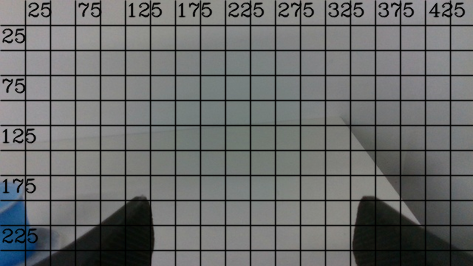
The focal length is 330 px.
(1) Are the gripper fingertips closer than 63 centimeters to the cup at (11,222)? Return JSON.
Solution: {"result": true}
